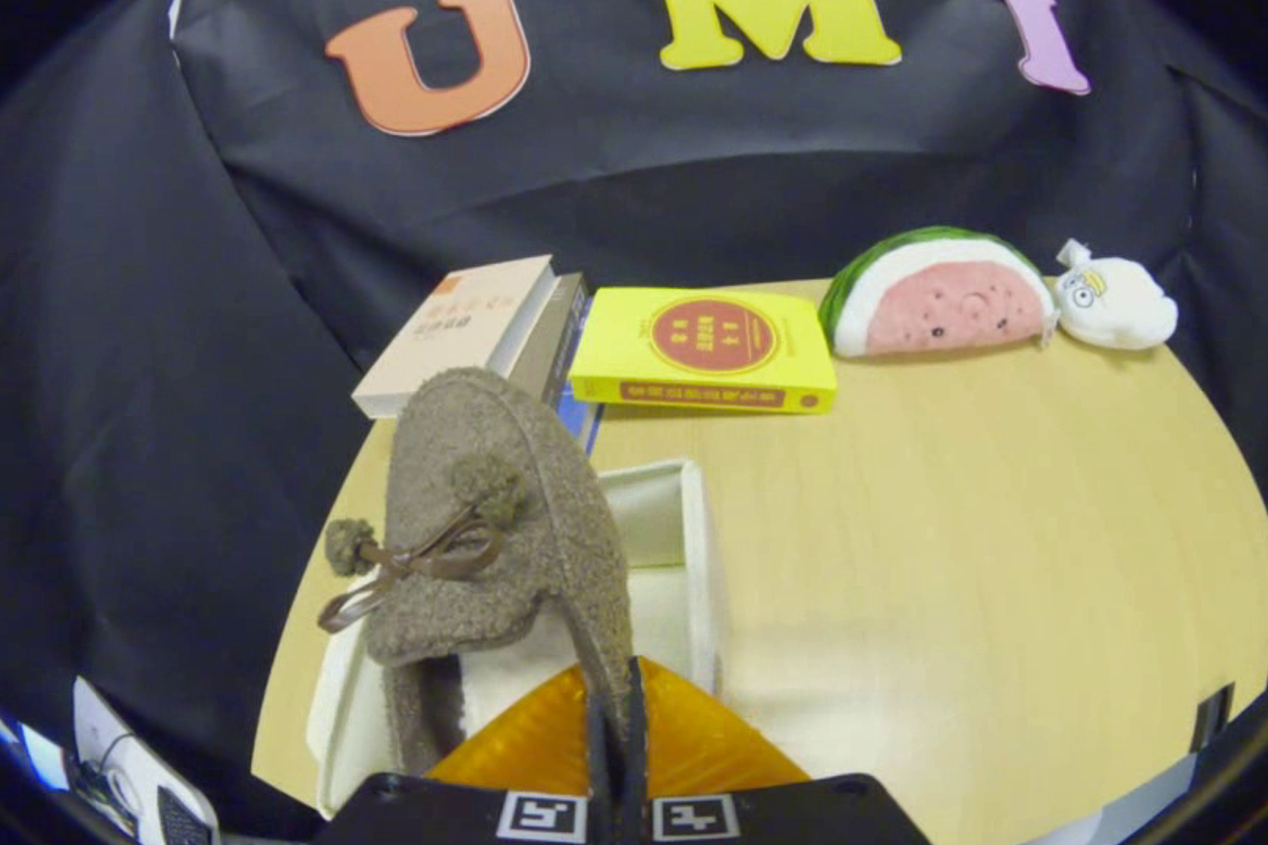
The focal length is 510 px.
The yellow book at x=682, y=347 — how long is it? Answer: My estimate is 0.261 metres.
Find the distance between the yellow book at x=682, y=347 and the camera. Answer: I'd estimate 0.506 metres.
